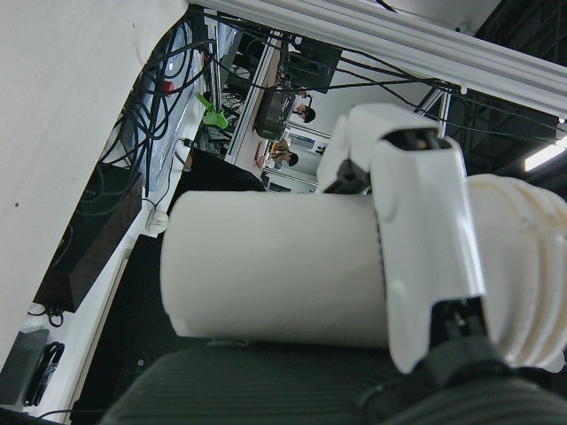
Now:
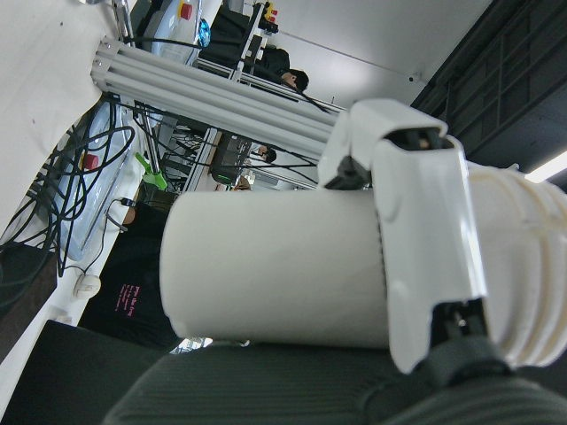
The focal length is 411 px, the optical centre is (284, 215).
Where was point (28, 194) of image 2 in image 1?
[123, 109]
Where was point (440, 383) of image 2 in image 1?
on the gripper
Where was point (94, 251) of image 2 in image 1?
[162, 188]
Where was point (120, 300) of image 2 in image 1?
hidden
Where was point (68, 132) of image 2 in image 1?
[152, 52]
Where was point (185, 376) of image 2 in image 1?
on the gripper
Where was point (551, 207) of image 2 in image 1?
moved
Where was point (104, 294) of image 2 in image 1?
hidden
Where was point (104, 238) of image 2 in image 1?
[170, 177]
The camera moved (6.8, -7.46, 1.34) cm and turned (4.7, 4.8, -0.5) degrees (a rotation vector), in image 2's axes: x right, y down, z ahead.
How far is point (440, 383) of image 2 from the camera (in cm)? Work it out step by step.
Same point in image 1: it moves with the camera, so can't triangulate
Estimated depth: about 6.7 cm
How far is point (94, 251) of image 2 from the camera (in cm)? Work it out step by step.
Same point in image 1: (162, 188)
Lens distortion: small
Without the rotation = (162, 188) rotated by (-4.7, -4.8, 0.5) degrees = (124, 220)
Parallax in y = 220 - 251 = -31 px
Pixels from centre = 220 - 215 = 5 px
Depth = (focal length * move down - pixels from centre * move ahead) / parallax = (411 * (-7.46) - 5 * 1.34) / (-31) = (-3066.06 - 6.7) / (-31) = -3072.76 / (-31) = 99.1 cm
